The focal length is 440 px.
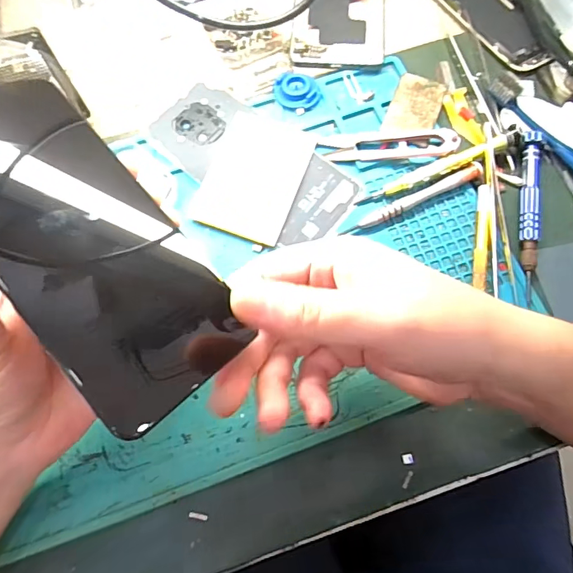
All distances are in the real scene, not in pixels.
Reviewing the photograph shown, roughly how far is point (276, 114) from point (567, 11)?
0.798 feet

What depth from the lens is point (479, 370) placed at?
187 millimetres

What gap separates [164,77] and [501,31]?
0.284 m

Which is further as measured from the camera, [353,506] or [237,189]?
[237,189]

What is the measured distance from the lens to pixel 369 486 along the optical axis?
26.2 cm

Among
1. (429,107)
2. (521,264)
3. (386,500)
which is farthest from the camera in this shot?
(429,107)

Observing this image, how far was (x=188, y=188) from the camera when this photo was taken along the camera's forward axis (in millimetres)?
317

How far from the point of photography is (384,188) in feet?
1.010

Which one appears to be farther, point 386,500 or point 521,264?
point 521,264

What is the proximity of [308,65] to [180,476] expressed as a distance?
0.306 m

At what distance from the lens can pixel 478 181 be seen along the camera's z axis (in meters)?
0.306

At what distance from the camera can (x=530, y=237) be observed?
28.8 cm

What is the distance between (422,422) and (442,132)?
198 mm

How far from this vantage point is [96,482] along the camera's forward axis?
267 mm

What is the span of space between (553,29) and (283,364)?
34.7 cm

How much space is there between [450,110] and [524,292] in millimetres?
149

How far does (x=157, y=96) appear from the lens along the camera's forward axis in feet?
1.167

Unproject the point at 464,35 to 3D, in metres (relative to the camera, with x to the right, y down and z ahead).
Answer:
(0.147, -0.207, 0.347)

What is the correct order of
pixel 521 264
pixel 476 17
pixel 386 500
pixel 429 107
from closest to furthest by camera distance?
pixel 386 500
pixel 521 264
pixel 429 107
pixel 476 17

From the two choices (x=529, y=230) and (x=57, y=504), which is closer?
(x=57, y=504)

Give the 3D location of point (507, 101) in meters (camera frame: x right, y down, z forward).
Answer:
(0.162, -0.136, 0.312)

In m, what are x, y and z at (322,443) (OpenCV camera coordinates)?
(0.021, 0.090, 0.267)

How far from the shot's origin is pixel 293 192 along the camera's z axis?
311 mm
